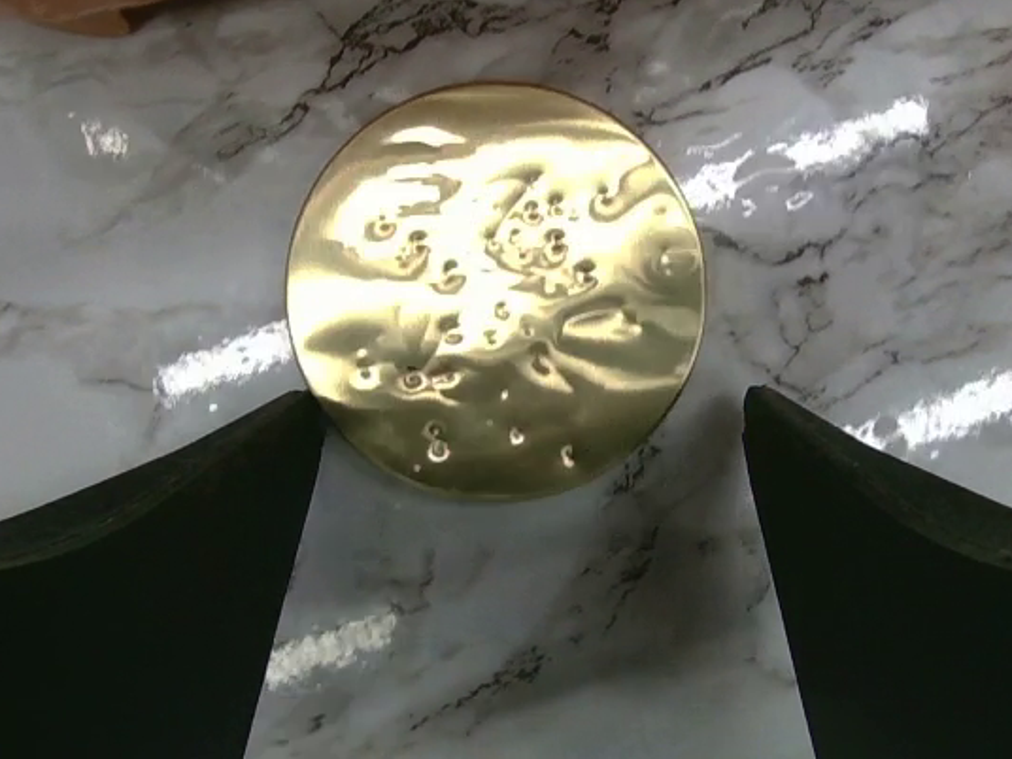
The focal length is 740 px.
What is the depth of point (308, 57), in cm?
15.4
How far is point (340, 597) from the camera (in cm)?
15.3
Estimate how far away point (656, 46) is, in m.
0.157
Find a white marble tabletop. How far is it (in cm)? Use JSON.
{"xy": [939, 231], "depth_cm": 15.9}
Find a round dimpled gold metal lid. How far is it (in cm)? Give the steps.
Pixel: (495, 287)
Edge pixels: (286, 291), (705, 291)
Apparent span = 705 - 286 = 419 px
Physical span ≈ 8.3 cm
Depth = focal length × physical span / apparent span = 740 × 8.3 / 419 = 14.7 cm
